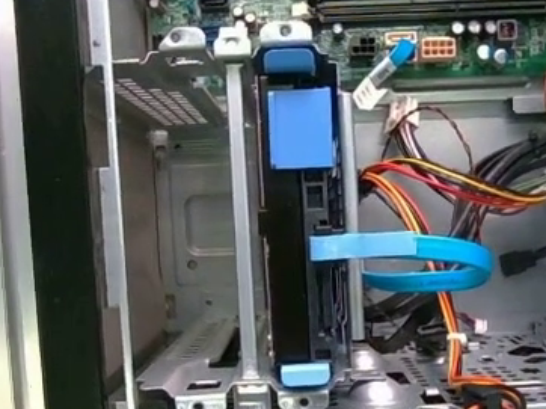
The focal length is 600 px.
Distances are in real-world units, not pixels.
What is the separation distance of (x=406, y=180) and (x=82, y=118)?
211 mm

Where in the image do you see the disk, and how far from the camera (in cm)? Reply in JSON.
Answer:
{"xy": [296, 243], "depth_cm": 20.4}

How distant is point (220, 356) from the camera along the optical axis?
10.00 inches

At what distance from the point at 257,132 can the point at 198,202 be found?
0.159m

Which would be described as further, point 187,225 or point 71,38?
point 187,225

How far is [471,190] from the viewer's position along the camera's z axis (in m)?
0.287

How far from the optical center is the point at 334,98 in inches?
8.13

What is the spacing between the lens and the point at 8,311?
1.207 ft

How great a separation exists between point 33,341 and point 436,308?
0.243 m

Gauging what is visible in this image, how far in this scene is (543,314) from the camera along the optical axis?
0.347 meters

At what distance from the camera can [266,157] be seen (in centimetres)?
20.5

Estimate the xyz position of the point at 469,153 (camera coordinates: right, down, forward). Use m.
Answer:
(0.116, -0.030, 0.348)

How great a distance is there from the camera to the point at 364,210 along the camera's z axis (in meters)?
0.349

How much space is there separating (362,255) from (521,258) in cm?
19.6

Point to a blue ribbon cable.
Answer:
(404, 251)

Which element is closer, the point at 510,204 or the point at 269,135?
the point at 269,135

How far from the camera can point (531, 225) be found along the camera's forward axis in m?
0.347

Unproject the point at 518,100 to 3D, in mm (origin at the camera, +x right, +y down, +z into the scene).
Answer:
(141, -60, 339)

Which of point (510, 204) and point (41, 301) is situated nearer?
point (41, 301)

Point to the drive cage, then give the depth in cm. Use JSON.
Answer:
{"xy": [222, 379], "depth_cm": 22.0}
